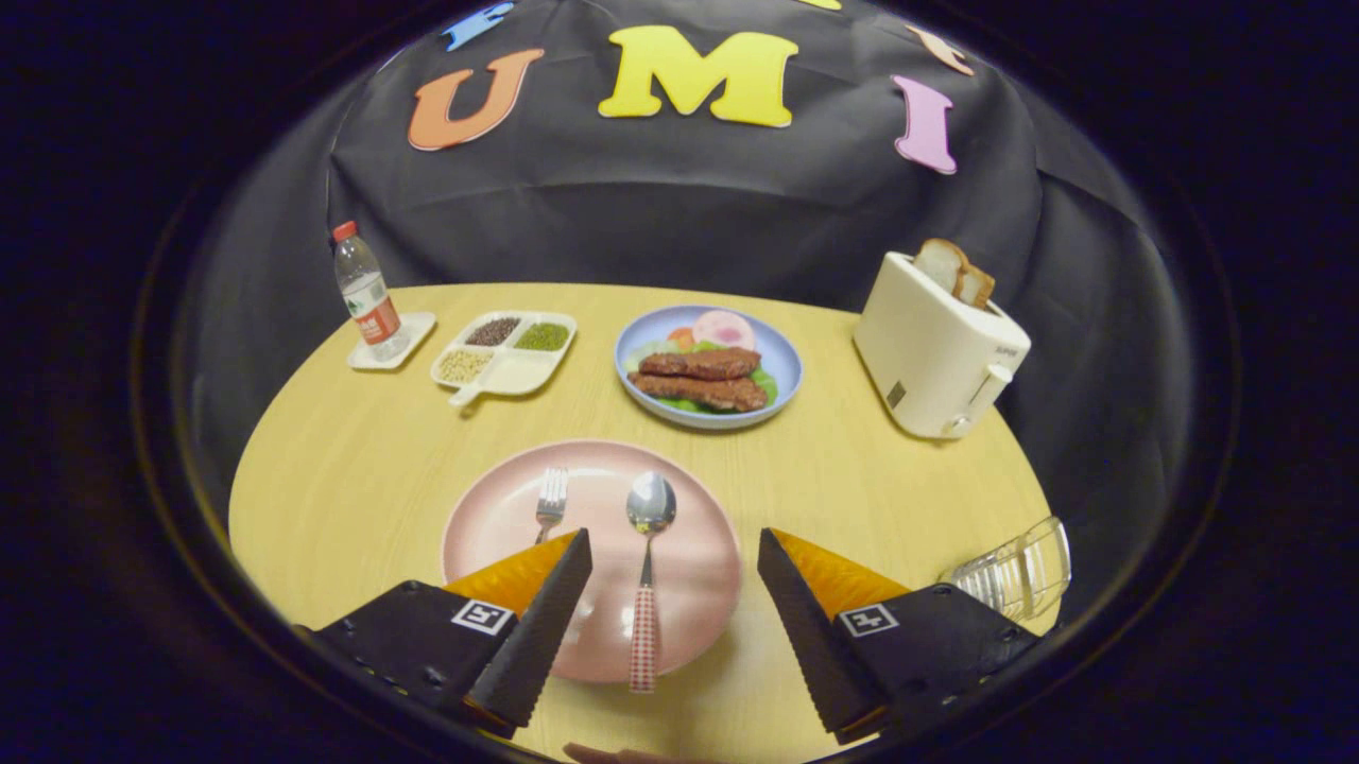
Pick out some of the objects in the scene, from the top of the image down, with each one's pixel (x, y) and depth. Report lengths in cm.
1. bread slice: [945, 263], 29.0 cm
2. blue plate: [780, 359], 40.1 cm
3. white toaster: [938, 362], 27.3 cm
4. cooked brown meat: [730, 363], 34.0 cm
5. white divided dish: [508, 370], 33.0 cm
6. cooked brown meat: [740, 394], 31.0 cm
7. silver spoon: [651, 502], 23.4 cm
8. silver fork: [550, 508], 22.6 cm
9. pink plate: [697, 563], 20.6 cm

